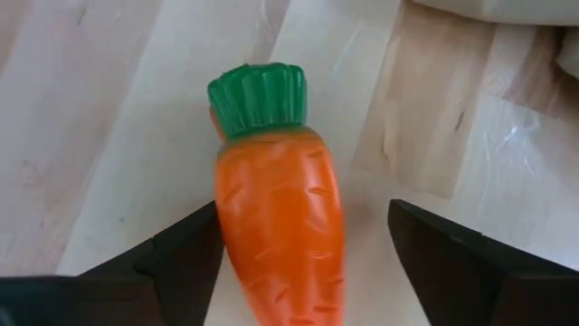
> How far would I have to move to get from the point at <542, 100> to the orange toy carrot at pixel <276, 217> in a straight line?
around 0.126 m
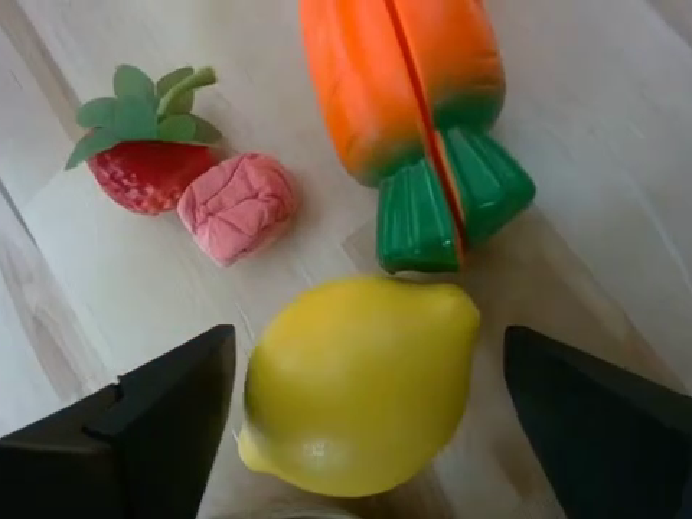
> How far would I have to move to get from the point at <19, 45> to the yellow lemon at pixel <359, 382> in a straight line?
around 0.202 m
